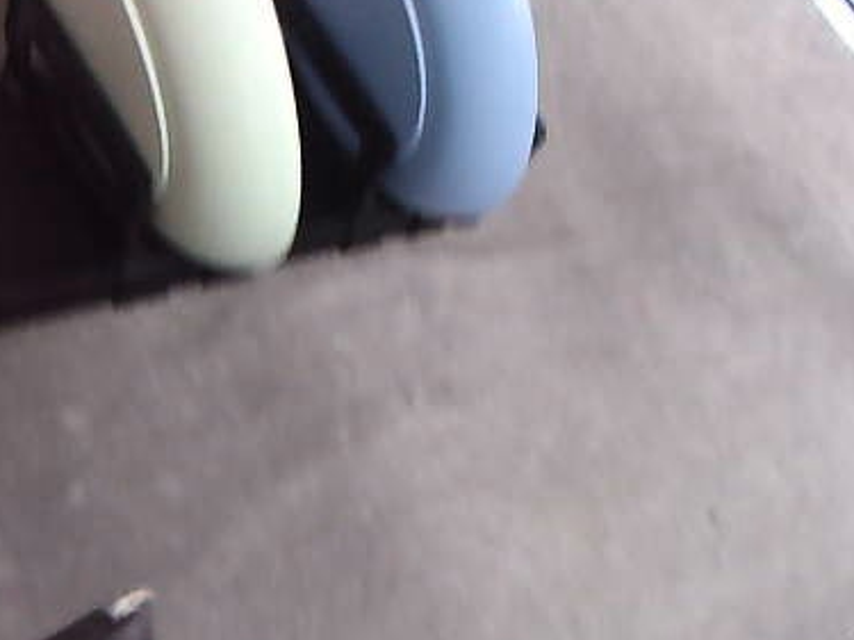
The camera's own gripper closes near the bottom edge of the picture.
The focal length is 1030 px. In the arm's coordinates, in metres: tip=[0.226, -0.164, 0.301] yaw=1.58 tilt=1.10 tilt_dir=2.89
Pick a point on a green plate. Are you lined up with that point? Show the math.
Green plate: pixel (165, 37)
Spot straight below the gripper: below the picture
Error right in the picture: about -0.064 m
Error up in the picture: about 0.224 m
Picture right, in the arm's axes = (cos(yaw), sin(yaw)) = (cos(1.58), sin(1.58)) = (-0.009, 1.000)
Picture up, in the arm's axes = (-sin(yaw), cos(yaw)) = (-1.000, -0.009)
Move = error right * picture right + error up * picture up = -0.064 * (-0.009, 1.000) + 0.224 * (-1.000, -0.009) = (-0.223, -0.066) m
New position = tip + move = (0.226, -0.164) + (-0.223, -0.066) = (0.003, -0.230) m
Length of the move = sqrt((-0.223)^2 + (-0.066)^2) = 0.233 m
Lined up (within 0.02 m)? 0.233 >= 0.02, so no
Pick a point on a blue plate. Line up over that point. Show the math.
Blue plate: pixel (406, 5)
Spot straight below the gripper: below the picture
Error right in the picture: about 0.012 m
Error up in the picture: about 0.299 m
Picture right, in the arm's axes = (cos(yaw), sin(yaw)) = (cos(1.58), sin(1.58)) = (-0.009, 1.000)
Picture up, in the arm's axes = (-sin(yaw), cos(yaw)) = (-1.000, -0.009)
Move = error right * picture right + error up * picture up = 0.012 * (-0.009, 1.000) + 0.299 * (-1.000, -0.009) = (-0.299, 0.009) m
New position = tip + move = (0.226, -0.164) + (-0.299, 0.009) = (-0.073, -0.155) m
Length of the move = sqrt((-0.299)^2 + 0.009^2) = 0.299 m
Lined up already (within 0.02 m)? 0.299 >= 0.02, so no
